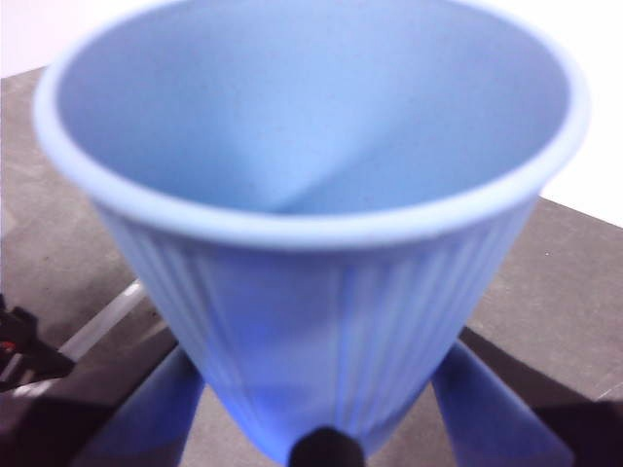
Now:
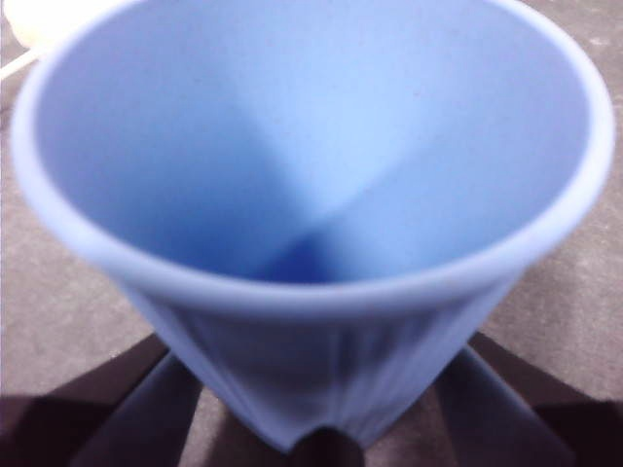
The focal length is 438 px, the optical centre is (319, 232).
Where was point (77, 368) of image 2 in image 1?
[241, 454]
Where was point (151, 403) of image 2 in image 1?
on the gripper
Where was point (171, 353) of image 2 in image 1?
on the gripper
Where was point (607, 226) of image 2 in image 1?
hidden
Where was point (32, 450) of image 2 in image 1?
on the gripper
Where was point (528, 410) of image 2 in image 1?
on the gripper
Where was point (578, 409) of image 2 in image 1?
on the gripper
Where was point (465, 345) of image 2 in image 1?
on the gripper
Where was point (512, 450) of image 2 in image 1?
on the gripper
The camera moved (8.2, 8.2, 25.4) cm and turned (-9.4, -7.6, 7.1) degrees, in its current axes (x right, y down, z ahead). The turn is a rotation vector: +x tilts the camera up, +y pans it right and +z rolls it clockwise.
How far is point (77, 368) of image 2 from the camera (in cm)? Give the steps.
Match in image 1: (241, 454)
Lens distortion: small
Without the rotation = (241, 454) rotated by (9.4, 7.6, -7.1) degrees = (325, 372)
Disparity in x = 325 - 77 = 248 px
Pixels from centre = 325 - 319 = 6 px
Depth = (focal length * move right - pixels from centre * move ahead) / disparity = (438 * 8.2 - 6 * 25.4) / 248 = (3591.6 - 152.4) / 248 = 3439.2 / 248 = 13.9 cm
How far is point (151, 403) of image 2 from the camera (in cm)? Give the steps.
Match in image 1: it moves with the camera, so can't triangulate
Estimated depth ≈ 8.0 cm
